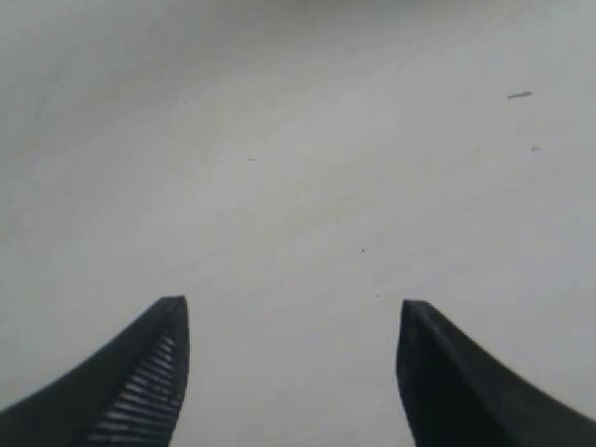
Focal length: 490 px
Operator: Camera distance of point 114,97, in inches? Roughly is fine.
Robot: 13 in
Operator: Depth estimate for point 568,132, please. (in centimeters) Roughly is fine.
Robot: 29 cm
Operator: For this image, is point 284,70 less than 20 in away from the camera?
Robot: yes
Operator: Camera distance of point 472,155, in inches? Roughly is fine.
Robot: 12 in
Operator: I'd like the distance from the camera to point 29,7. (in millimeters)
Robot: 323 mm
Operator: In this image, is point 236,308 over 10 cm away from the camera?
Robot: yes
